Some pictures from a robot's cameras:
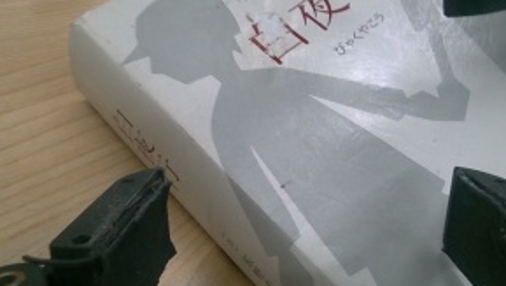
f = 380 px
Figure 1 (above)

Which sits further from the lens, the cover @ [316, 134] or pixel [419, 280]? the cover @ [316, 134]
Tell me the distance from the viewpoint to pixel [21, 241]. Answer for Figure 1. 12.5 cm
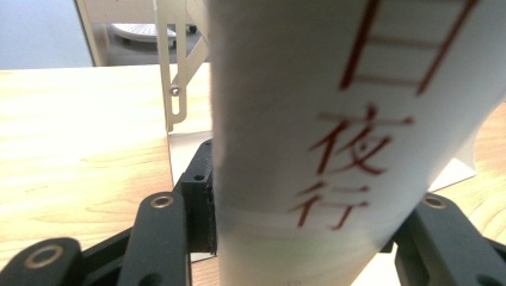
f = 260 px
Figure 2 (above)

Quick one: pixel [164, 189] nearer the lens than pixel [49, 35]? yes
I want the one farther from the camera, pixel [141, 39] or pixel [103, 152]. pixel [141, 39]
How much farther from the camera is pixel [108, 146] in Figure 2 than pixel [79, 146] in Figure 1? 8.6 cm
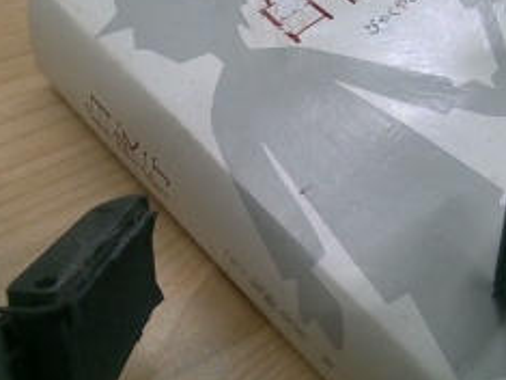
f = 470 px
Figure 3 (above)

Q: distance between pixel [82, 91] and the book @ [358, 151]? 8.5 cm
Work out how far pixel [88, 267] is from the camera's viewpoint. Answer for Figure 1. 6.3 cm
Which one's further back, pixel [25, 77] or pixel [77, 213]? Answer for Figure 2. pixel [25, 77]
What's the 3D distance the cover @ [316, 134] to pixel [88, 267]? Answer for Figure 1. 7.0 cm
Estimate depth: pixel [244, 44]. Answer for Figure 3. 13.1 cm
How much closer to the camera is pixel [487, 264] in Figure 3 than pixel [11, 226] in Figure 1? 3.2 cm
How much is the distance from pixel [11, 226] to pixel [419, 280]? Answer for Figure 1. 12.7 cm
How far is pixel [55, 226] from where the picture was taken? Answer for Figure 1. 13.1 cm
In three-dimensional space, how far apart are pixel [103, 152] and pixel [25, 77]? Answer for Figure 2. 17.6 cm
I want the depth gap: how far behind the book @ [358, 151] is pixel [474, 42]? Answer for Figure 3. 2.9 cm
